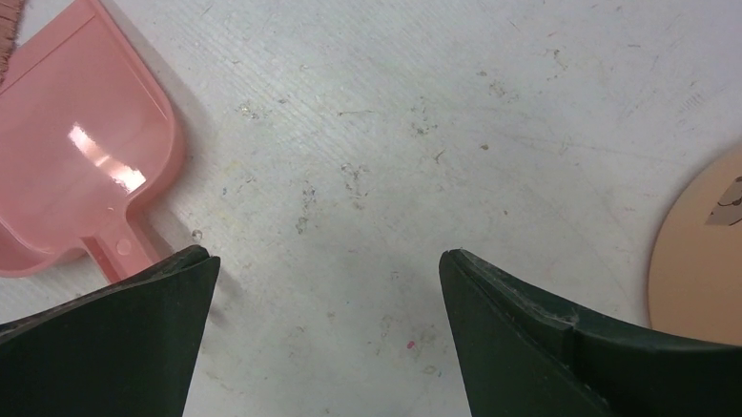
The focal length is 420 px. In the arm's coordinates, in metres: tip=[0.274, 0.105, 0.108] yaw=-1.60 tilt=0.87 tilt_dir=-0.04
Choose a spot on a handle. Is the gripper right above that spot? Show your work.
Handle: pixel (119, 248)
Spot straight below the gripper: (326, 237)
Error right in the picture ≈ -0.113 m
Error up in the picture ≈ -0.004 m
Picture right, in the arm's axes = (cos(yaw), sin(yaw)) = (cos(-1.60), sin(-1.60)) = (-0.029, -1.000)
Picture up, in the arm's axes = (-sin(yaw), cos(yaw)) = (1.000, -0.029)
Move = error right × picture right + error up × picture up = -0.113 × (-0.029, -1.000) + (-0.004) × (1.000, -0.029) = (-0.001, 0.113) m
Target = tip + move = (0.274, 0.105) + (-0.001, 0.113) = (0.273, 0.218) m
Distance to move = √((-0.001)² + 0.113²) = 0.113 m
Lined up (within 0.02 m)? 0.113 ≥ 0.02, so no
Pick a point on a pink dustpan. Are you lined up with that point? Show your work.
Pink dustpan: pixel (58, 145)
Spot straight below the gripper: (326, 237)
Error right in the picture ≈ -0.164 m
Error up in the picture ≈ 0.055 m
Picture right, in the arm's axes = (cos(yaw), sin(yaw)) = (cos(-1.60), sin(-1.60)) = (-0.029, -1.000)
Picture up, in the arm's axes = (-sin(yaw), cos(yaw)) = (1.000, -0.029)
Move = error right × picture right + error up × picture up = -0.164 × (-0.029, -1.000) + 0.055 × (1.000, -0.029) = (0.060, 0.162) m
Target = tip + move = (0.274, 0.105) + (0.060, 0.162) = (0.334, 0.267) m
Distance to move = √(0.060² + 0.162²) = 0.173 m
Lined up (within 0.02 m)? 0.173 ≥ 0.02, so no
